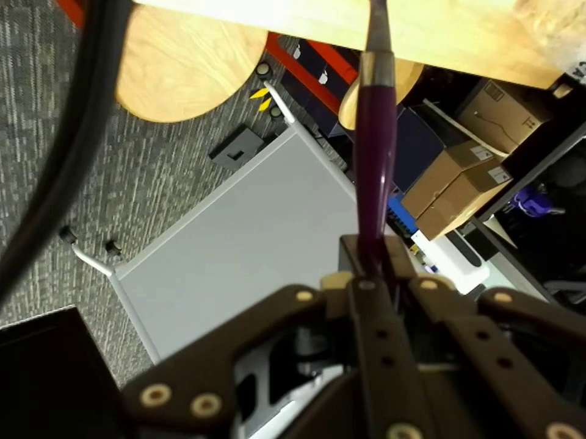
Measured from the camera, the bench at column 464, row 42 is 0.7 m away.
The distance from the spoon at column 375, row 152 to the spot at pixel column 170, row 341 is 2.1 m.
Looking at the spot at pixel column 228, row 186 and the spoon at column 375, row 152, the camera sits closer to the spoon at column 375, row 152.
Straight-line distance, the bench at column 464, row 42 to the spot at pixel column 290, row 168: 1.4 m.
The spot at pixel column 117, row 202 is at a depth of 2.1 m.
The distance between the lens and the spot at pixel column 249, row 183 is 2.2 m.
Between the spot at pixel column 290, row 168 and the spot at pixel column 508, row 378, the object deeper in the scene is the spot at pixel column 290, row 168.
